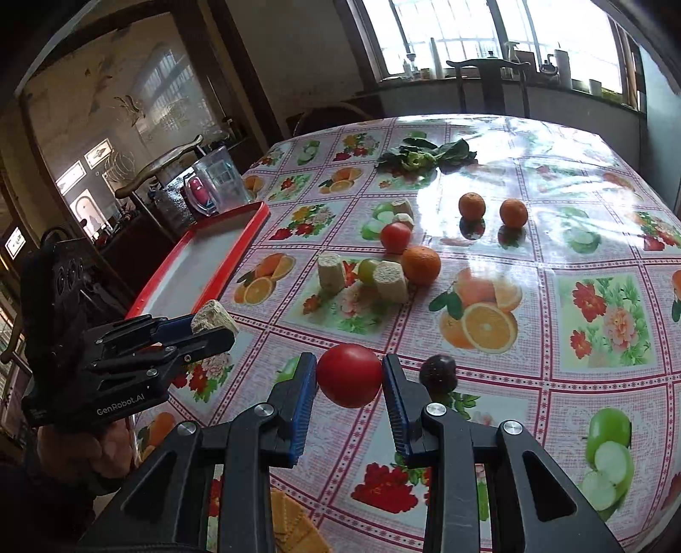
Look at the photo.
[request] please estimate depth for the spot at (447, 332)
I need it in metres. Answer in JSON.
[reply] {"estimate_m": 0.196}
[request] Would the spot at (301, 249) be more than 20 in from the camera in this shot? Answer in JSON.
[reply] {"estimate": false}
